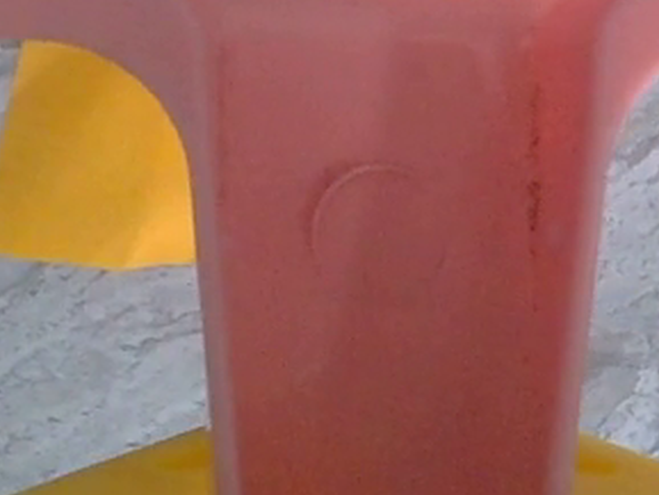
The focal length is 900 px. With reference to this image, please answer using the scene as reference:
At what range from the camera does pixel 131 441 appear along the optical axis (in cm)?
20.7

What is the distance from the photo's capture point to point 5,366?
0.637 feet

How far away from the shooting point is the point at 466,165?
0.173ft

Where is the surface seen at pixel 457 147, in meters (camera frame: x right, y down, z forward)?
(0.008, -0.006, 0.052)

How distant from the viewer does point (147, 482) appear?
7.4 centimetres

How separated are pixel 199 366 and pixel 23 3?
0.155 m

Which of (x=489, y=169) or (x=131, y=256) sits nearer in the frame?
(x=489, y=169)

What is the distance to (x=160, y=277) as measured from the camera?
0.616 ft

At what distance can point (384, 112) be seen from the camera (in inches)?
2.05

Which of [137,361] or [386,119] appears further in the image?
[137,361]

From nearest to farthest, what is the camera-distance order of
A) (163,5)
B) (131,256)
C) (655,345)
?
(163,5)
(131,256)
(655,345)

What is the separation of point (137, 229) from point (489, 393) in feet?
0.430

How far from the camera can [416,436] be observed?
6.0 centimetres

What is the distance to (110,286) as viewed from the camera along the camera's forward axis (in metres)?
0.187

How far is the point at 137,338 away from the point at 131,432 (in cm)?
2.4

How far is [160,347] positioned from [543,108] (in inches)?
6.10

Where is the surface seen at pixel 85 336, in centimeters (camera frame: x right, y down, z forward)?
(-5.1, 1.8, 19.2)

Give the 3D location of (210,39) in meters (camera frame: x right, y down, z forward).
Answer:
(-0.007, -0.012, 0.050)

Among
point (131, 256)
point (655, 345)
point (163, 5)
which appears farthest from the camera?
point (655, 345)

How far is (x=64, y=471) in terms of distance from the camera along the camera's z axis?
0.685 ft

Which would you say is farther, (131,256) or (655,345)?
(655,345)

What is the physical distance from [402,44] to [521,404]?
0.024 meters

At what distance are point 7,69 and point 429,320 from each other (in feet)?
0.424
